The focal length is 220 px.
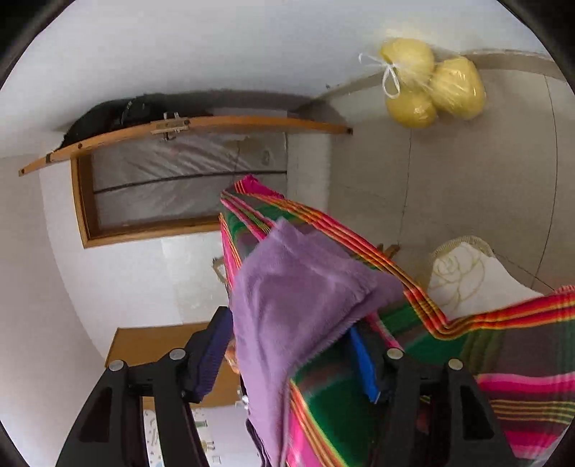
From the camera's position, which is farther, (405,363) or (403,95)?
(403,95)

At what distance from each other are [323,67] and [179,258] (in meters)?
1.79

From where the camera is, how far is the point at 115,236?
151.8cm

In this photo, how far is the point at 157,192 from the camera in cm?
175.2

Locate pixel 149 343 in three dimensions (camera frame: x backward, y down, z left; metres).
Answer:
(-1.705, 0.883, 1.313)

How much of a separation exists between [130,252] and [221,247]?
0.86 meters

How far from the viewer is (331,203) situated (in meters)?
1.35

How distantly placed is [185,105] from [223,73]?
637 mm

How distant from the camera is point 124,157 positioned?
149.9 cm

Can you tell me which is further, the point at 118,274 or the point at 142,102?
the point at 118,274

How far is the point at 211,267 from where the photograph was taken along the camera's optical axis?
6.328ft

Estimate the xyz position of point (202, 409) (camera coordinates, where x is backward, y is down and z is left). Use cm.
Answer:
(-186.7, 174.1, 91.7)

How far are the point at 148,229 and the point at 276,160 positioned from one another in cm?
134.3

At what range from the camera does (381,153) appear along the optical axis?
2.787 ft

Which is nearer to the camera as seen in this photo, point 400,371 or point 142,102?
point 400,371

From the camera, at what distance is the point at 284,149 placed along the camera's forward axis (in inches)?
77.64

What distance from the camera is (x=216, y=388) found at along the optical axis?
176.8 cm

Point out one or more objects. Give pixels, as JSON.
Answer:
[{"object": "purple garment", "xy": [295, 298]}, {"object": "plaid sheet", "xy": [335, 395]}, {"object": "floral cushion", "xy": [464, 273]}]
